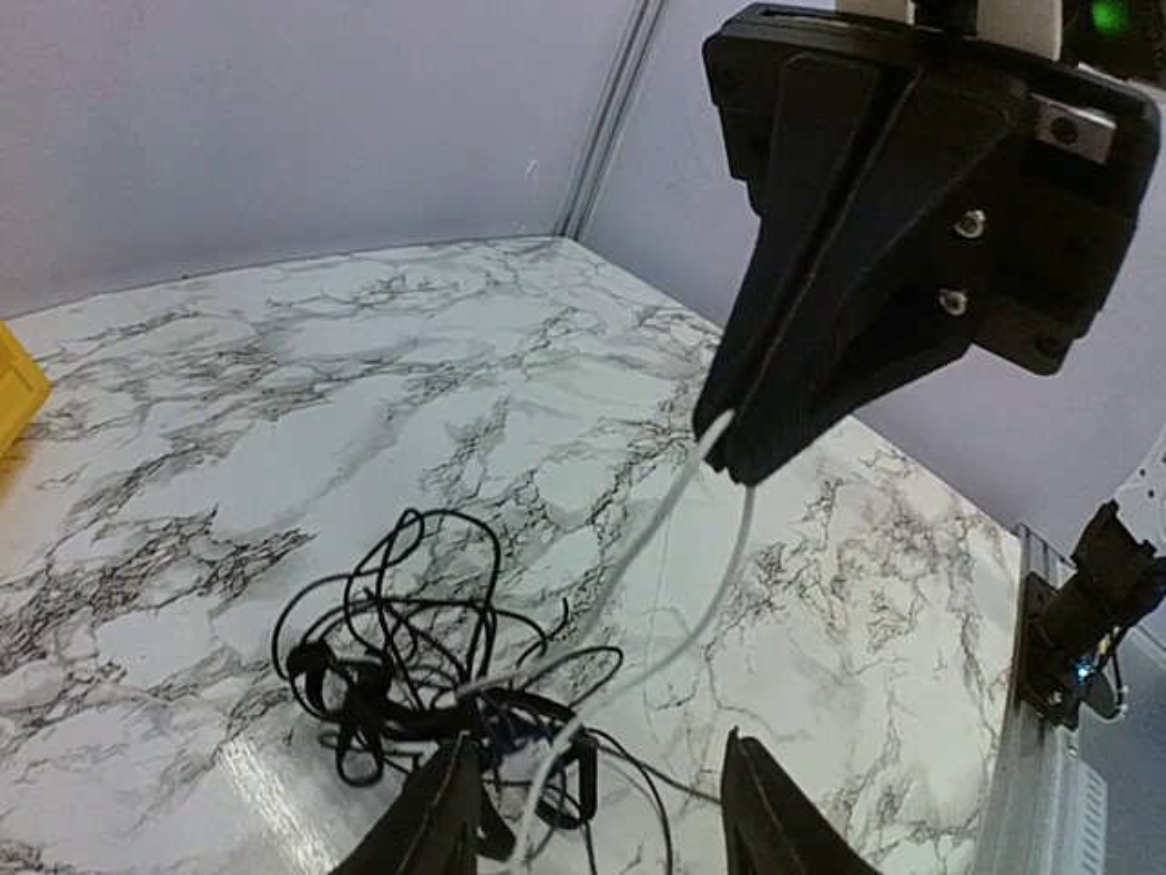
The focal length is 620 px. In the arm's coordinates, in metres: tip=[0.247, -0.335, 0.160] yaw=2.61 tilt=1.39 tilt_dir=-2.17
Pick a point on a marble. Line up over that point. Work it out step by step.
Marble: at (241, 423)
Going straight down, the gripper lands: below the picture
Offset right in the picture ≈ -0.180 m
Offset up in the picture ≈ 0.239 m
Picture right, in the arm's axes = (cos(yaw), sin(yaw)) = (cos(2.61), sin(2.61)) = (-0.862, 0.507)
Picture up, in the arm's axes = (-sin(yaw), cos(yaw)) = (-0.507, -0.862)
Move = offset right × picture right + offset up × picture up = -0.180 × (-0.862, 0.507) + 0.239 × (-0.507, -0.862) = (0.034, -0.297) m
Goal = tip + move = (0.247, -0.335) + (0.034, -0.297) = (0.281, -0.632) m
Length of the move = √(0.034² + (-0.297)²) = 0.299 m
Lined up before the move (within 0.02 m)? 0.299 ≥ 0.02, so no
